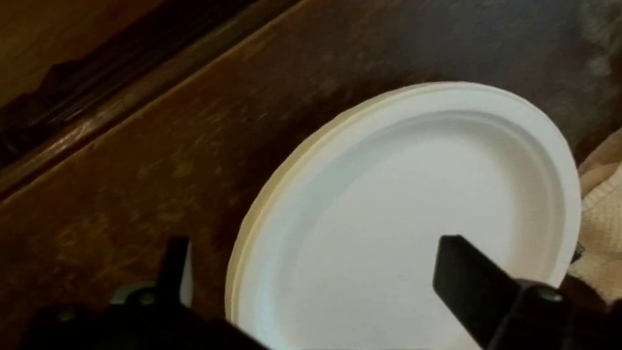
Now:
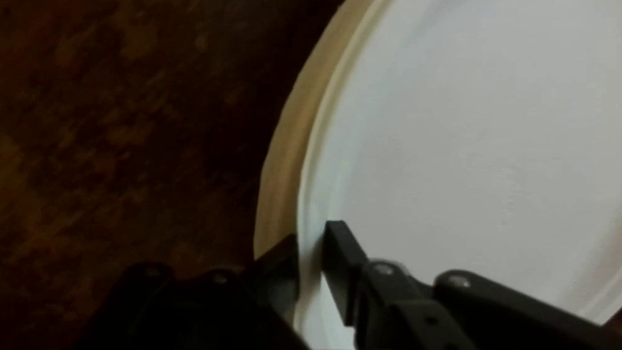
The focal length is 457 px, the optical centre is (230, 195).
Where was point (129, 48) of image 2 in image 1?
[177, 172]
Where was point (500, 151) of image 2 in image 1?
[402, 248]
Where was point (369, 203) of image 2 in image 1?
[312, 272]
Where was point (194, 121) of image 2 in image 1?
[209, 212]
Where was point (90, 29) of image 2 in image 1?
[158, 161]
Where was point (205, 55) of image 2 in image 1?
[220, 178]
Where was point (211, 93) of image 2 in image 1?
[221, 198]
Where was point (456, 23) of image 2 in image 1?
[372, 172]
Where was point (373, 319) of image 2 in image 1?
on the gripper
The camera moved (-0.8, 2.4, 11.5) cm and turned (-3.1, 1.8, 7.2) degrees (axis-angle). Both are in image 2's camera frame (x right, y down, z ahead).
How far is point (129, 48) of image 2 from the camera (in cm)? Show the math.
In image 1: (177, 172)
Lens distortion: small
With the camera's turn undone = (177, 172) rotated by (3.1, -1.8, -7.2) degrees = (158, 155)
Parallax in y = 155 − 48 = 107 px
Pixels from centre = 155 − 195 = -40 px
Depth = (focal length × move down − pixels from centre × move ahead) / parallax = (457 × 2.4 − (-40) × 11.5) / 107 = (1096.8 − (-460)) / 107 = 1556.8 / 107 = 14.5 cm
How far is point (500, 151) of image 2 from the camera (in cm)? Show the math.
In image 1: (402, 248)
Lens distortion: small
With the camera's turn undone = (402, 248) rotated by (3.1, -1.8, -7.2) degrees = (389, 202)
Parallax in x = 389 − 500 = -111 px
Pixels from centre = 389 − 230 = 159 px
Depth = (focal length × move right − pixels from centre × move ahead) / parallax = (457 × (-0.8) − 159 × 11.5) / (-111) = (-365.6 − 1828.5) / (-111) = -2194.1 / (-111) = 19.8 cm
